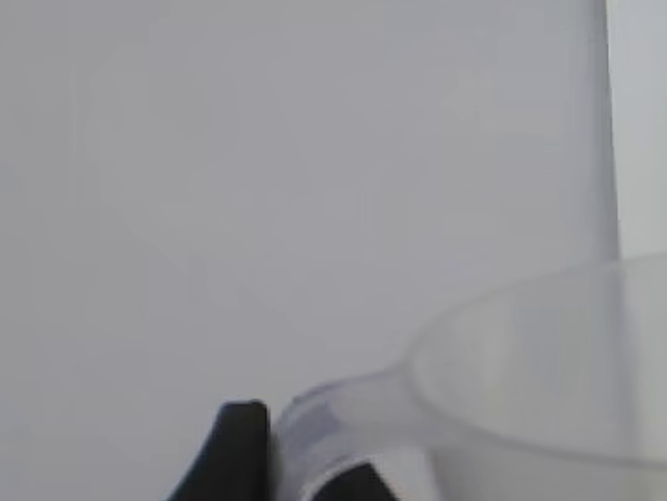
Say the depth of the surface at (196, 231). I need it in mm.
about 552 mm
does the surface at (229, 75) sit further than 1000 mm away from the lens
no
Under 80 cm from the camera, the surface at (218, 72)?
yes
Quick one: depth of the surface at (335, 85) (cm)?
about 60.9 cm
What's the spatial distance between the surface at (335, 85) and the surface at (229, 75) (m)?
about 0.069 m
